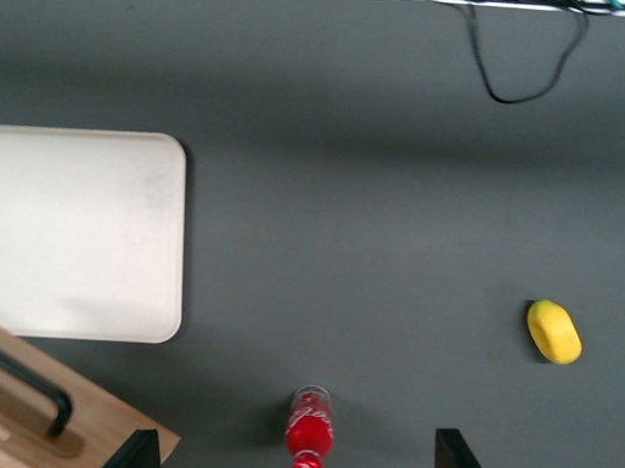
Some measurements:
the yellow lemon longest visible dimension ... 3.3 inches
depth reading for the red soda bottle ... 19.9 inches
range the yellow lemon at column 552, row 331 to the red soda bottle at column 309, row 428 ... 12.5 inches
